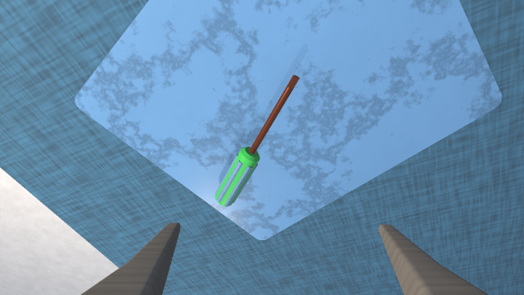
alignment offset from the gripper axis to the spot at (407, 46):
Right 104 mm, then up 59 mm.
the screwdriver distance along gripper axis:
114 mm.
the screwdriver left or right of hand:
Left.
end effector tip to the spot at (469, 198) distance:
273 mm.
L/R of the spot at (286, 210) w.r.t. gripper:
Right.
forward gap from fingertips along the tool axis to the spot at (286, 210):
135 mm.
